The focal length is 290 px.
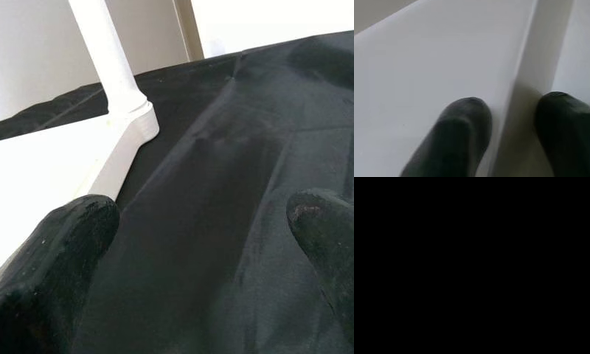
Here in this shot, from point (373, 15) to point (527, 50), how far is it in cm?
10.3

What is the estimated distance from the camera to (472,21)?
0.139 metres

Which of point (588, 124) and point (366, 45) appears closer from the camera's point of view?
point (588, 124)

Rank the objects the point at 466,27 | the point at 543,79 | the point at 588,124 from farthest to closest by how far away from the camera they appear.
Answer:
the point at 466,27 > the point at 543,79 > the point at 588,124

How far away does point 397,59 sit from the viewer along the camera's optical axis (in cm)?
15.1

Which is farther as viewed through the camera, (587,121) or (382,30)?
(382,30)

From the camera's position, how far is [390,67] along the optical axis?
0.500ft

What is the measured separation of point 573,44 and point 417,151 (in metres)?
0.074

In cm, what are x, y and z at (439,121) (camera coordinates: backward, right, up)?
(-7.7, -0.9, -0.9)

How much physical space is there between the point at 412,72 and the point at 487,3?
5.0 centimetres

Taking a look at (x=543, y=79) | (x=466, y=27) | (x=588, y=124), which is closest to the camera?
(x=588, y=124)

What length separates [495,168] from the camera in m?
0.082

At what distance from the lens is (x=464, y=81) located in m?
0.126

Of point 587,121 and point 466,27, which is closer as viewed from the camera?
point 587,121

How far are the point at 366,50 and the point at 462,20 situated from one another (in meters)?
0.061

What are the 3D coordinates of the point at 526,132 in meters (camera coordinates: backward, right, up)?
(-0.093, 0.018, -0.014)

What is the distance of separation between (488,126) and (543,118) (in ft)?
0.058

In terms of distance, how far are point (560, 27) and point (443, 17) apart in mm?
63

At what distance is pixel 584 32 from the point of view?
0.111m

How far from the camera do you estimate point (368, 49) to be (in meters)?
0.163

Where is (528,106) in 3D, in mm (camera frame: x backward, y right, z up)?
(-93, 19, -6)

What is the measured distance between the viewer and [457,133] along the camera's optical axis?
7.1 centimetres

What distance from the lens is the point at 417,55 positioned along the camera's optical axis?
146mm
